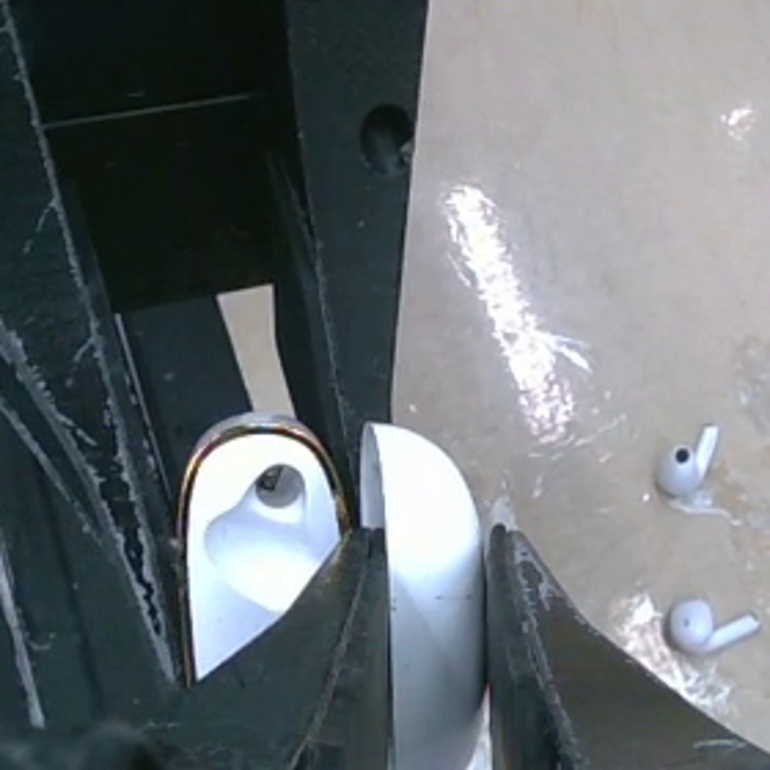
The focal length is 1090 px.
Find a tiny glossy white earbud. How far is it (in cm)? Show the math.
Location: (694, 633)
Endpoints: (666, 628), (760, 628)
Size in pixels = 760 - 666 = 94 px
Actual size ≈ 3.4 cm
Depth = focal length × actual size / size in pixels = 1090 × 3.4 / 94 = 39.4 cm
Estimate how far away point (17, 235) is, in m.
0.139
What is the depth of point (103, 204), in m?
0.178
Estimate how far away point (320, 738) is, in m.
0.076
